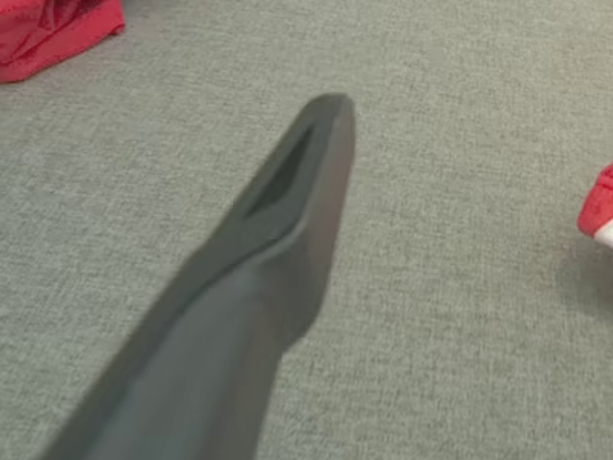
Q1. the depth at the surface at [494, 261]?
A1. 230 mm

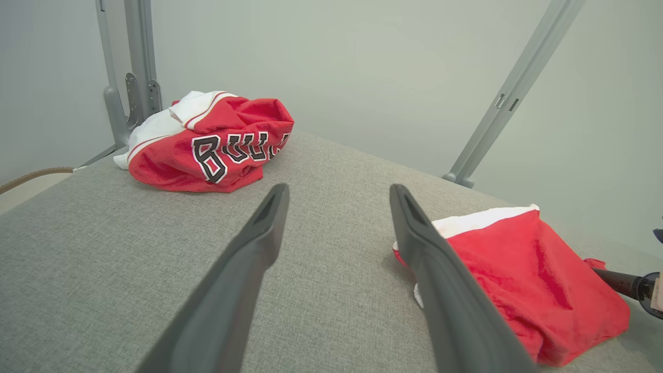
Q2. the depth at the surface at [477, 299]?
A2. 62 mm

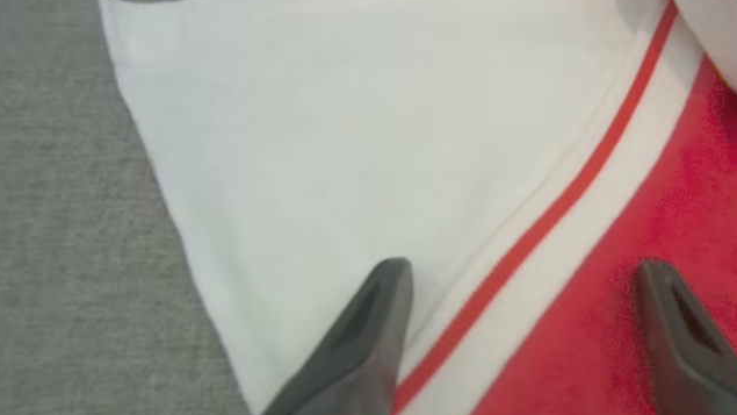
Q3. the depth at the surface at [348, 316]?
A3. 94 mm

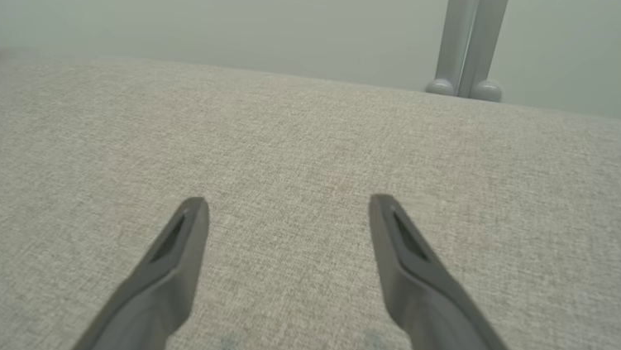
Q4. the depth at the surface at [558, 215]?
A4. 178 mm

